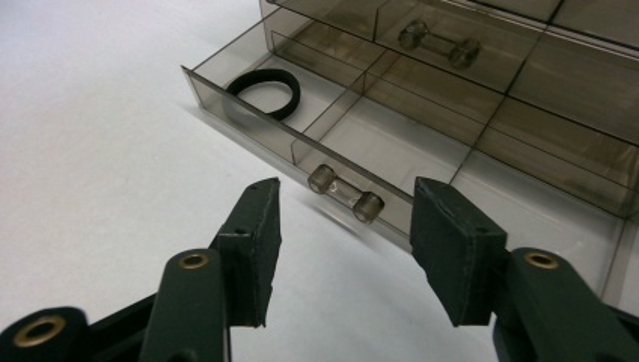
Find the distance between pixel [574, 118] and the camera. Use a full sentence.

Along the camera's viewing axis, pixel [574, 118] is 13.8 cm out.

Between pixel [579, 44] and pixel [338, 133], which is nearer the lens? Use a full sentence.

Of pixel [338, 133] and pixel [579, 44], the one in front from the camera's view is pixel [579, 44].

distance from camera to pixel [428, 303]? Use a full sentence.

From where the picture was taken, pixel [428, 303] is about 13.4 cm away.

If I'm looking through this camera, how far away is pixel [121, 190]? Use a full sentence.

In camera coordinates, pixel [121, 190] has a depth of 16.8 cm.

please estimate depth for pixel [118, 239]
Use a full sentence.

Seen from the camera, pixel [118, 239] lies at a depth of 15.3 cm.

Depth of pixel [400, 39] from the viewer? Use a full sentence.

The z-distance from the camera to pixel [400, 39] is 15.3 cm.

